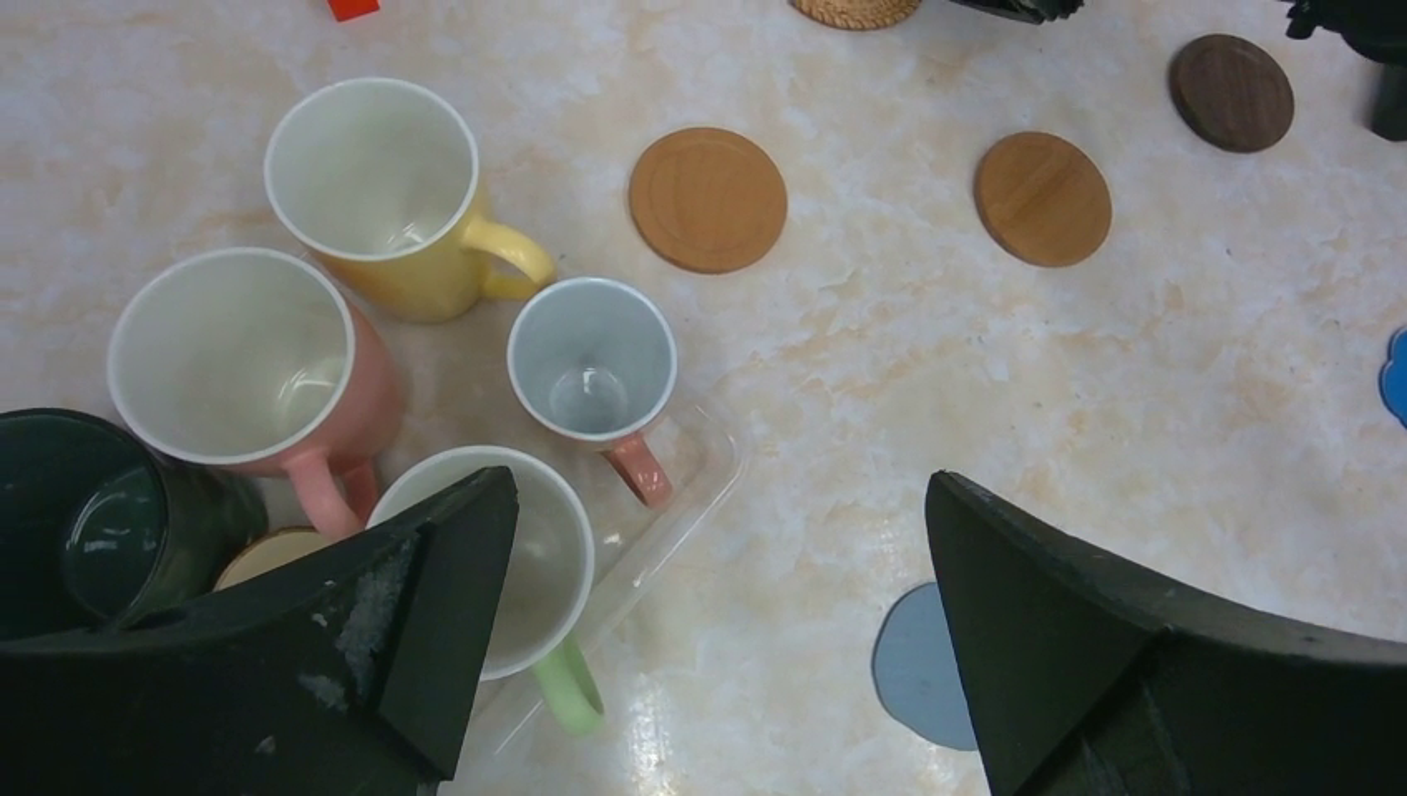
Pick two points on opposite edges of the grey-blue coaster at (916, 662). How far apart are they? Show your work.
Actual size ≈ 7.1 cm
Opposite edges: (898, 601), (932, 741)
Size in pixels = √((932 - 898)² + (741 - 601)²) = 144 px
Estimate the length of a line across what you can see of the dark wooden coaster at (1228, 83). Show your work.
Actual size ≈ 8.9 cm
Opposite edges: (1185, 46), (1278, 139)
Size in pixels = √((1278 - 1185)² + (139 - 46)²) = 132 px
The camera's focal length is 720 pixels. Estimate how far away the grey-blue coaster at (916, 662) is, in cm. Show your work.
Distance = focal length · actual size / size in pixels = 720 · 7.1 / 144 = 35.5 cm
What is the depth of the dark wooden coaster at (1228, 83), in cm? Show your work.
Distance = focal length · actual size / size in pixels = 720 · 8.9 / 132 = 48.5 cm
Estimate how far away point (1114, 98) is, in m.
0.47
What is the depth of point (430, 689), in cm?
10.6
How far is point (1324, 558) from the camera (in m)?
0.42
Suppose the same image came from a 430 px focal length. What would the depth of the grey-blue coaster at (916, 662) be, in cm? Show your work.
Distance = focal length · actual size / size in pixels = 430 · 7.1 / 144 = 21.2 cm
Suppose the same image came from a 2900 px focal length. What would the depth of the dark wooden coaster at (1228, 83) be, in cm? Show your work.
Distance = focal length · actual size / size in pixels = 2900 · 8.9 / 132 = 195.5 cm
